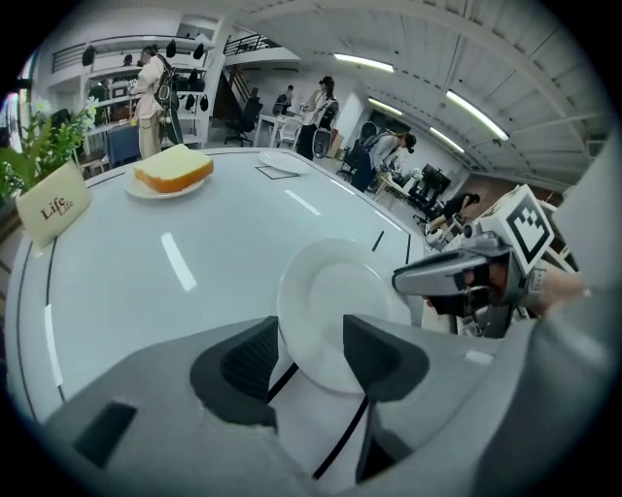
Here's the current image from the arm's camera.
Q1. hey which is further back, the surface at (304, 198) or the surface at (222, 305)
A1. The surface at (304, 198)

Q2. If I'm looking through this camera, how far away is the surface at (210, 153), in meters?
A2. 0.293 meters

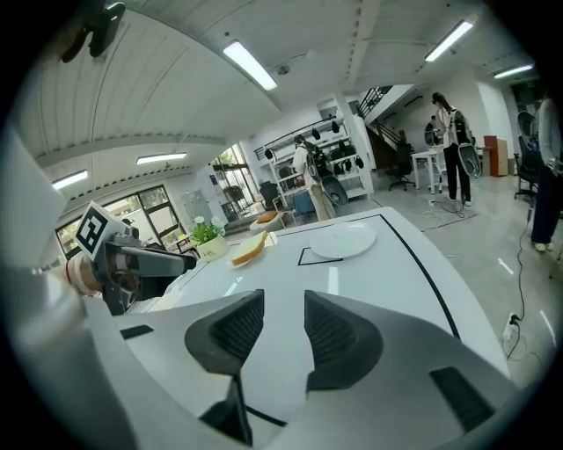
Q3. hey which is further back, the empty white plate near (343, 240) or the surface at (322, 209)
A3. The surface at (322, 209)

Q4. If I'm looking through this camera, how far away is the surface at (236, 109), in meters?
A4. 2.227 meters

